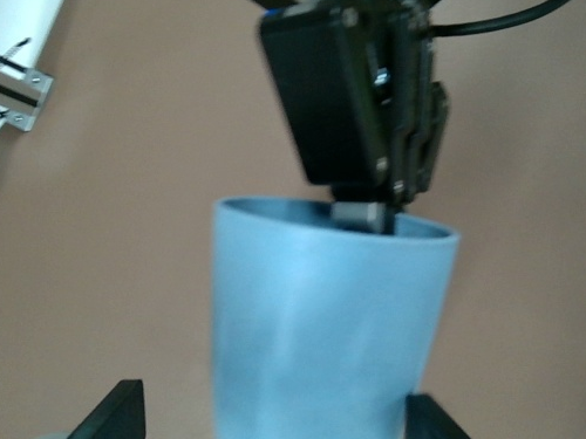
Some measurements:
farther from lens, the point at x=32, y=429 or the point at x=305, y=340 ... the point at x=32, y=429
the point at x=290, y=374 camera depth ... 14.7 cm
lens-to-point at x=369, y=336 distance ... 14.3 cm
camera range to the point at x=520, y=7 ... 53.2 cm
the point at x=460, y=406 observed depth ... 52.6 cm
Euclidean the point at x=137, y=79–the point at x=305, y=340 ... 55.5 cm
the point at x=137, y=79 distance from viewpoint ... 60.7 cm
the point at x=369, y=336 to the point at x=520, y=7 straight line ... 54.1 cm
